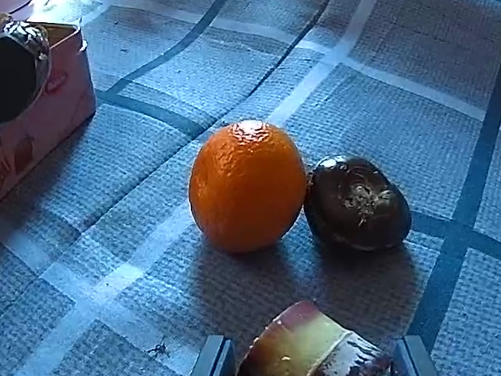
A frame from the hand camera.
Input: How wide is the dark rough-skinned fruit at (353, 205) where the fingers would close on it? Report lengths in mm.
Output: 40 millimetres
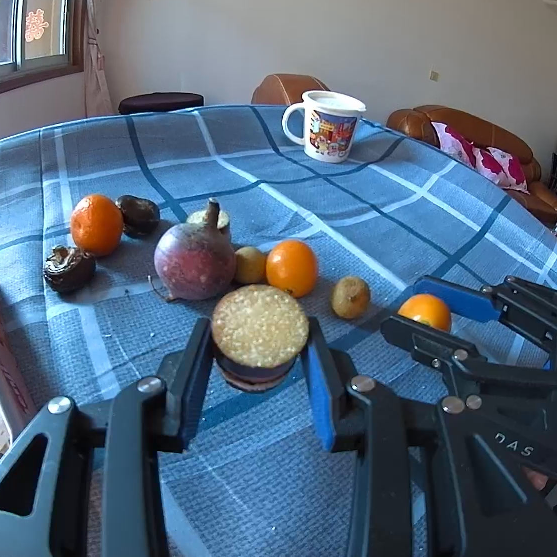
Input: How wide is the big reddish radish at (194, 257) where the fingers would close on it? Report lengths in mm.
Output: 48 millimetres
